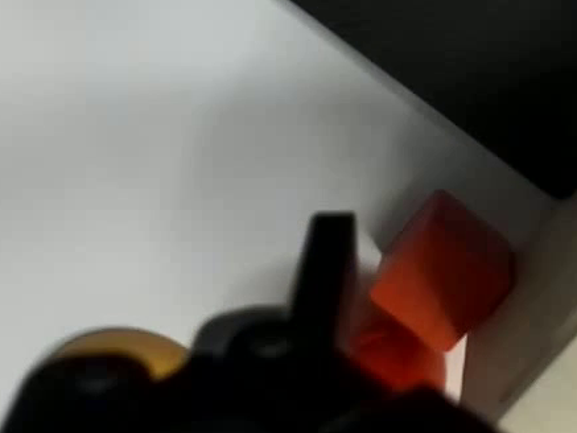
The surface at [13, 324] is it farther from camera than the surface at [399, 42]?
(A) Yes (B) No
A

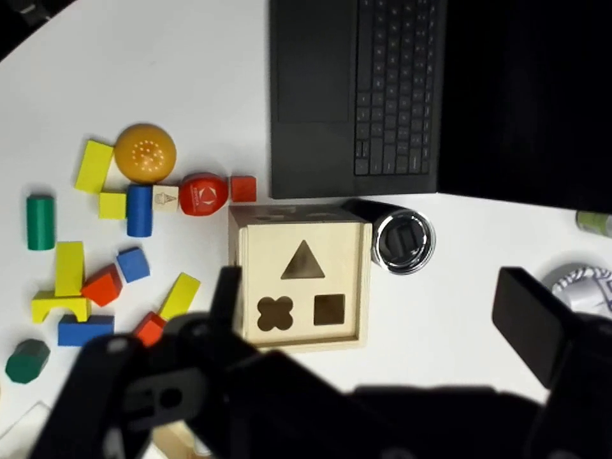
The red apple at [203, 194] is it farther from camera than the surface at [502, 203]?
(A) No (B) Yes
A

